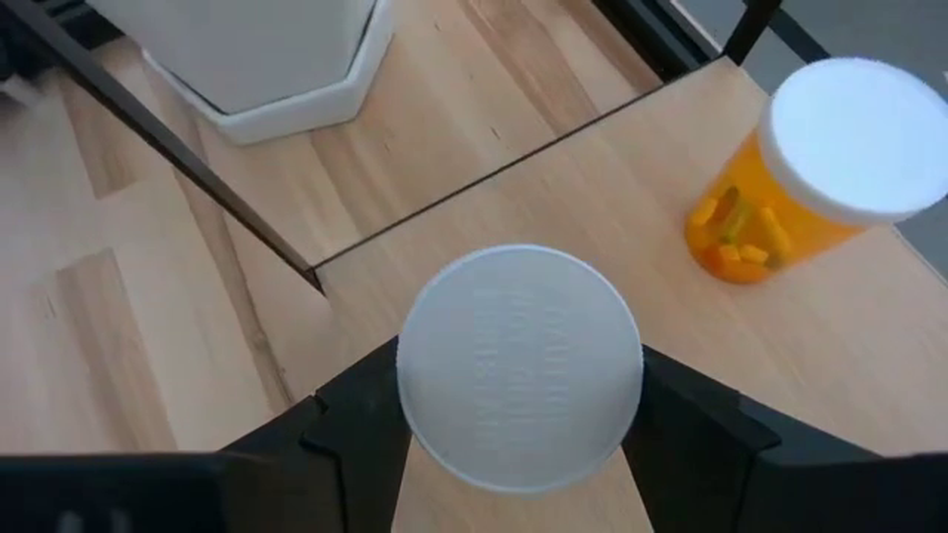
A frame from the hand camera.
[INFO] the round white cap near (522, 345) width across: 4 centimetres
[INFO] the round white cap near (522, 345) depth estimate: 9 centimetres
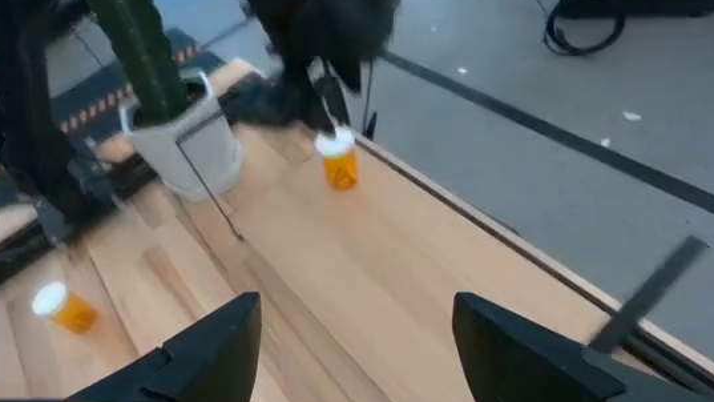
[INFO] the bottle near (334, 145) width across: 4 centimetres
[INFO] the bottle near (334, 145) depth estimate: 50 centimetres
